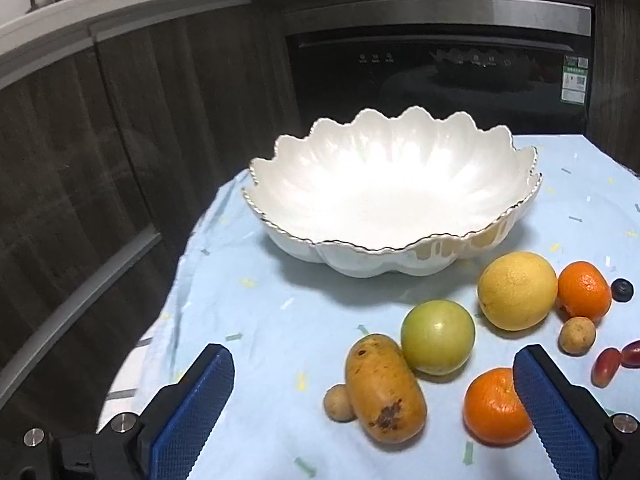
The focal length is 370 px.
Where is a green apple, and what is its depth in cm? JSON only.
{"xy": [437, 336], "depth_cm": 20.4}
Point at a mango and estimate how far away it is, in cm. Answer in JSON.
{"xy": [384, 397], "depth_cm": 17.2}
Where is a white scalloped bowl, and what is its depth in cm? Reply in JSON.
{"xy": [394, 193], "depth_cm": 40.3}
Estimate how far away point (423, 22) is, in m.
0.538
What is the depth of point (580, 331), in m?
0.211
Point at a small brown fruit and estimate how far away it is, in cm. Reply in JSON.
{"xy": [338, 402], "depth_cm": 19.7}
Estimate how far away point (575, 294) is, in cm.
22.5
